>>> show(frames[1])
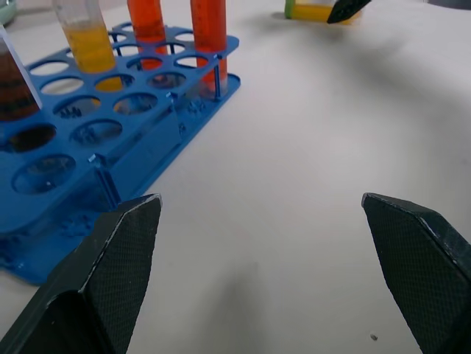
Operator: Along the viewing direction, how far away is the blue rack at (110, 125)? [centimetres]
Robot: 18.9
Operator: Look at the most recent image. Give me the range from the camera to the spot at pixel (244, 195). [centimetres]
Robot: 19.1
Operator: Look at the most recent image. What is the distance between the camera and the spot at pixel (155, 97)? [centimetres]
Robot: 20.5
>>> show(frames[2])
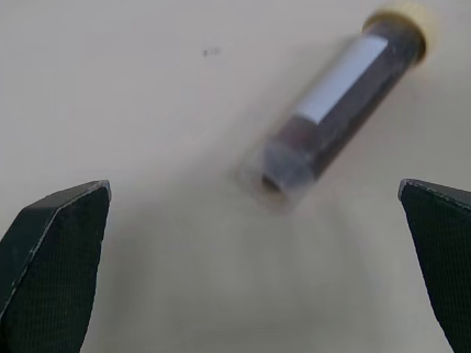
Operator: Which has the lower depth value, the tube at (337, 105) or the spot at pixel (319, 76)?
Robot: tube at (337, 105)
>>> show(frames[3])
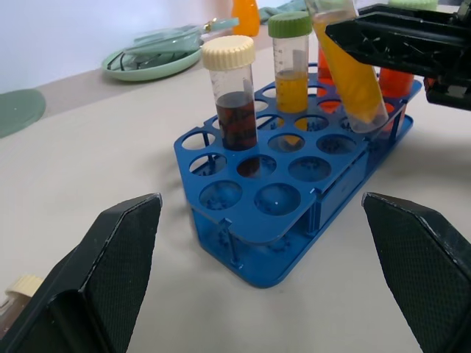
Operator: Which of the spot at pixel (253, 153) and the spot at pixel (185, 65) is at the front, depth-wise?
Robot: spot at pixel (253, 153)
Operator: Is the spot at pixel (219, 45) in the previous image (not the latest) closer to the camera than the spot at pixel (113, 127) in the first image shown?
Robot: No.
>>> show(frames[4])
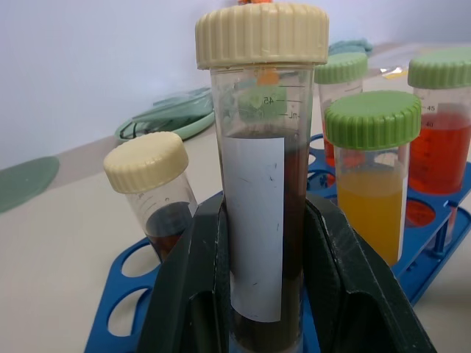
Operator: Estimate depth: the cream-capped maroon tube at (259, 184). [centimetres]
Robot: 7.2
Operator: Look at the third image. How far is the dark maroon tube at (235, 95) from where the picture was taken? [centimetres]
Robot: 20.7
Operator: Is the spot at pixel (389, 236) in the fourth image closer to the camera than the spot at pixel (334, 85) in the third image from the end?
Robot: Yes.
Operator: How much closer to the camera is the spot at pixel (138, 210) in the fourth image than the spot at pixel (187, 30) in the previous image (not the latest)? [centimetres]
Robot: 40.9
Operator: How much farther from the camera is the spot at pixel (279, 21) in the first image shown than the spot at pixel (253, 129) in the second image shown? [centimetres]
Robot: 23.7
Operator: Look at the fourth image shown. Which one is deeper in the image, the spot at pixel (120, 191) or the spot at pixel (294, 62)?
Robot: spot at pixel (120, 191)
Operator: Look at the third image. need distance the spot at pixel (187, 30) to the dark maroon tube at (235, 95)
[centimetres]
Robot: 41.2
